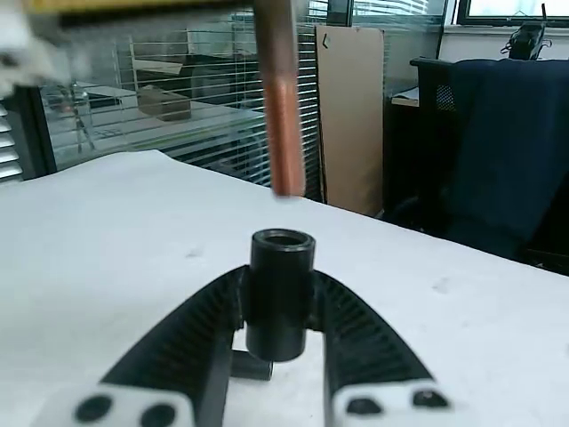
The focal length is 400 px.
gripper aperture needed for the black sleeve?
2.1 cm
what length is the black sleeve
4.1 cm
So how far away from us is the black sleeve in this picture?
11.8 cm
